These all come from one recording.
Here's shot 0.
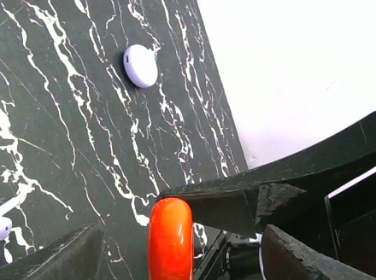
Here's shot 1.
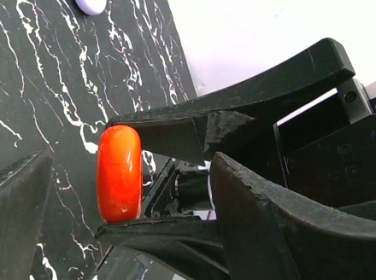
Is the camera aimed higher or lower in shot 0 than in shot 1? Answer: higher
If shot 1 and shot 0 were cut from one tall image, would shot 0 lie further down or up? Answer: up
